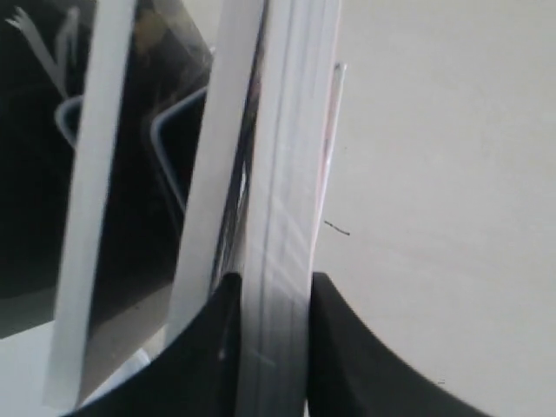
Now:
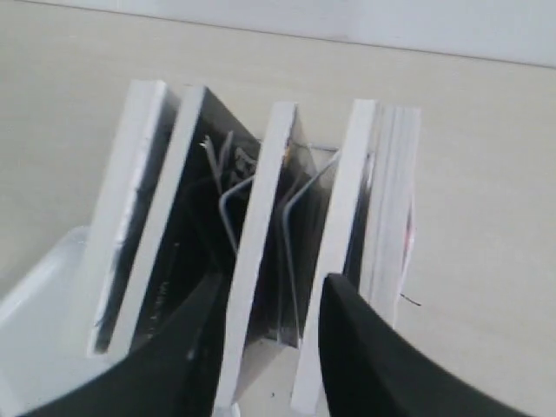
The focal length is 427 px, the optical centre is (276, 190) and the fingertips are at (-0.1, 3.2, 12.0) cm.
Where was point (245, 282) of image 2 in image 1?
[83, 231]
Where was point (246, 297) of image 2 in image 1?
[85, 249]
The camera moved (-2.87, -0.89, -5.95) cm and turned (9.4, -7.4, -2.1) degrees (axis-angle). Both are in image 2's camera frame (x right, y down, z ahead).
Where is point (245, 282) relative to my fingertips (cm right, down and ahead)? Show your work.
Same point in image 1: (83, 231)
Lens distortion: small
Corrected for the turn = (83, 231) rotated by (-9.4, 7.4, 2.1) degrees = (139, 294)
Disparity in x = 139 − 245 = -106 px
Pixels from centre = 139 − 276 = -137 px
Depth = (focal length × move right − pixels from centre × move ahead) ÷ disparity = (427 × (-2.87) − (-137) × (-5.95)) ÷ (-106) = (-1225.49 − 815.15) ÷ (-106) = -2040.64 ÷ (-106) = 19.3 cm
Right of the camera = (x − centre x) × depth ÷ focal length = (245 − 276) × 19.3 ÷ 427 = -1.4 cm
Down from the camera = (y − centre y) × depth ÷ focal length = (282 − 190) × 19.3 ÷ 427 = 4.2 cm
Offset = (right, down, depth) − fingertips = (-1.4, 4.2, 19.3) − (-0.1, 3.2, 12.0) = (-1.3, 1.0, 7.3) cm
If I closed now, would that point be between the fingertips? no
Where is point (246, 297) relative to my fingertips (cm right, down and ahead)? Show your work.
Same point in image 1: (85, 249)
Lens distortion: small
Corrected for the turn = (85, 249) rotated by (-9.4, 7.4, 2.1) degrees = (139, 312)
Disparity in x = 139 − 246 = -107 px
Pixels from centre = 139 − 276 = -137 px
Depth = (focal length × move right − pixels from centre × move ahead) ÷ disparity = (427 × (-2.87) − (-137) × (-5.95)) ÷ (-107) = (-1225.49 − 815.15) ÷ (-107) = -2040.64 ÷ (-107) = 19.1 cm
Right of the camera = (x − centre x) × depth ÷ focal length = (246 − 276) × 19.1 ÷ 427 = -1.3 cm
Down from the camera = (y − centre y) × depth ÷ focal length = (297 − 190) × 19.1 ÷ 427 = 4.8 cm
Offset = (right, down, depth) − fingertips = (-1.3, 4.8, 19.1) − (-0.1, 3.2, 12.0) = (-1.2, 1.6, 7.1) cm
If I closed now, would that point be between the fingertips? no
